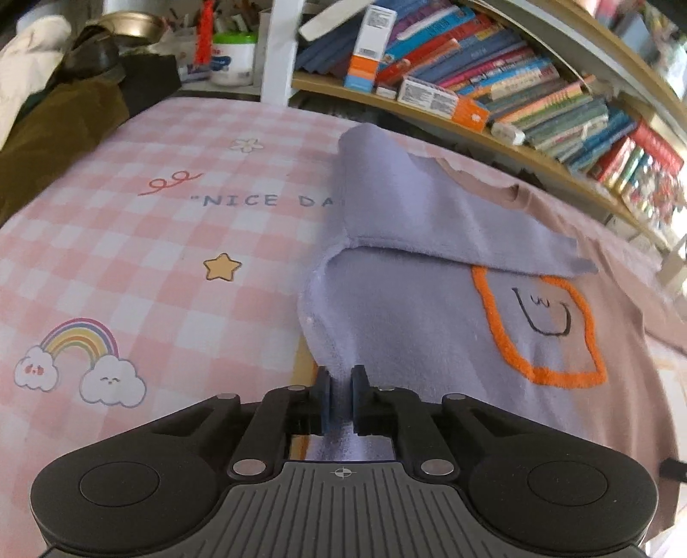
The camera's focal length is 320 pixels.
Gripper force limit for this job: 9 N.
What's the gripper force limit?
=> The gripper force limit is 9 N.
Depth order question: does the pink checked tablecloth at <150, 258> come after the spot at <201, 77> going away from the camera?
=> nope
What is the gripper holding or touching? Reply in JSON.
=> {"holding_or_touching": "purple fabric"}
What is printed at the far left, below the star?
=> A rainbow with two clouds
I'd like the distance from the camera to the bookshelf at <494, 86>.
=> 413 millimeters
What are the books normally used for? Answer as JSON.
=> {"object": "books", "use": "reading"}
